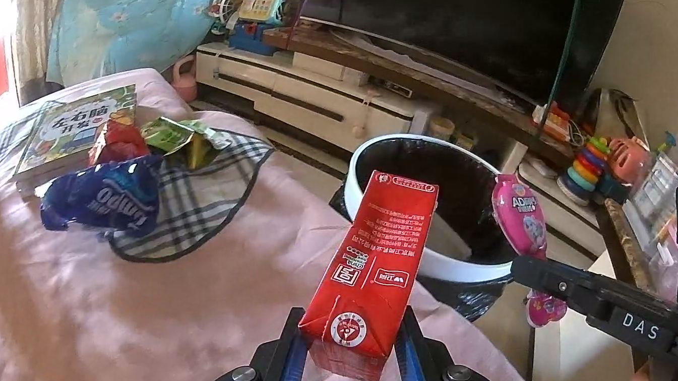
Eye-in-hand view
Q1. Quick check: width of the red milk carton at column 372, row 254?
A1. 3.1 cm

Q2. The checked cloth at column 206, row 204 vs the red milk carton at column 372, row 254, which is nearer the lens?
A2. the red milk carton

Q3. Which has the larger depth value, the bed at column 95, row 320 or the trash bin at column 453, row 267?
A3. the trash bin

